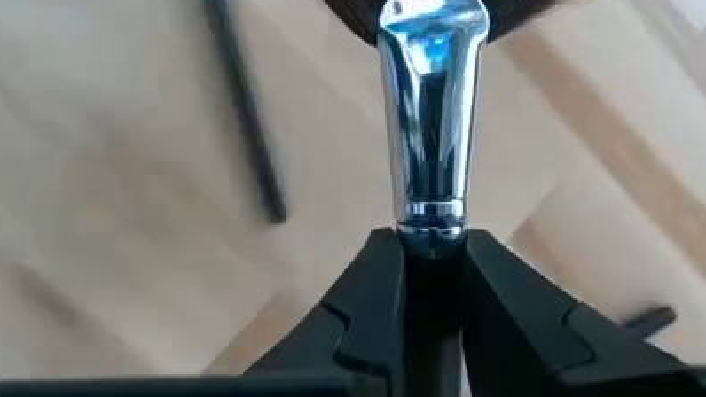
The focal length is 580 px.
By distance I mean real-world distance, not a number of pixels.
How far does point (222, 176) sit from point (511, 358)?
0.346 ft

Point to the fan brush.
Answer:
[433,48]

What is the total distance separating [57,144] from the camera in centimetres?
14.8

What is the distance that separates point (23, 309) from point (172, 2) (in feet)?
0.289

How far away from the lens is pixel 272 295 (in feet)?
0.543

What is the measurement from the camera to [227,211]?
6.27 inches

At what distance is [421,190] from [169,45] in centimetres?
9.1

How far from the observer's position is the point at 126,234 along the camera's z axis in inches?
6.10

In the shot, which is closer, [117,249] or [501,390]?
[501,390]

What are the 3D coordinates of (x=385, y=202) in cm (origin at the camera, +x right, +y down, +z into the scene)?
(1.0, 0.1, 16.8)

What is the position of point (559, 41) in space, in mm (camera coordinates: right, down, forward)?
(64, -49, 171)

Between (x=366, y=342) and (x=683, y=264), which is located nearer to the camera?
(x=366, y=342)

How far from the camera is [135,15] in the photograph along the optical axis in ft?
0.481

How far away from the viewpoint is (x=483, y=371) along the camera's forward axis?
0.272 feet

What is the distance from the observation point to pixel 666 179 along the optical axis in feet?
0.610

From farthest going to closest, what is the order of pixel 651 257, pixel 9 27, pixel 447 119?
pixel 651 257
pixel 9 27
pixel 447 119

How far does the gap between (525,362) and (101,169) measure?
12.3cm

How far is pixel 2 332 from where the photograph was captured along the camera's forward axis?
15.3 cm
